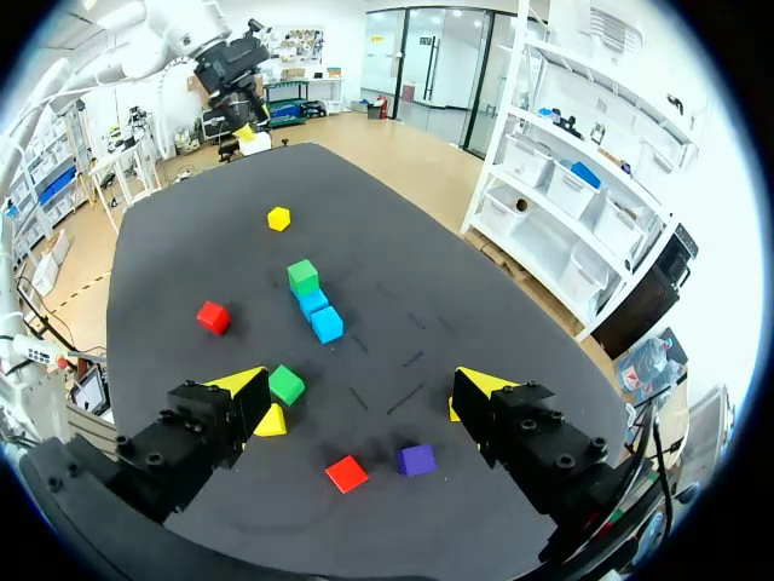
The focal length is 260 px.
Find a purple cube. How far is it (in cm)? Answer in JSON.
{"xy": [415, 460], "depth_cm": 20.3}
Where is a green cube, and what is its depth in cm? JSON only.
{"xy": [286, 384], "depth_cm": 24.5}
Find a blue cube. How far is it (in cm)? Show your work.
Pixel: (327, 321)
Edge pixels: (320, 310), (335, 339)
Apparent span = sqrt((335 - 320)^2 + (339 - 310)^2) = 33 px
Real span: about 4.1 cm
Depth = focal length * real span / apparent span = 260 * 4.1 / 33 = 32.3 cm
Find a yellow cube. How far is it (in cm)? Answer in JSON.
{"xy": [278, 218], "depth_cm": 43.3}
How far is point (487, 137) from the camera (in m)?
2.668
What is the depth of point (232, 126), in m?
0.304
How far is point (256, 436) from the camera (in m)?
0.226
